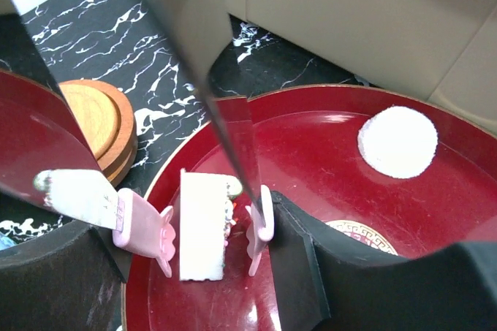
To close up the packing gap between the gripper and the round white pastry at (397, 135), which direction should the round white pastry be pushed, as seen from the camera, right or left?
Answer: Left.
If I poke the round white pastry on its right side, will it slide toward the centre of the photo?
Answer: Yes.
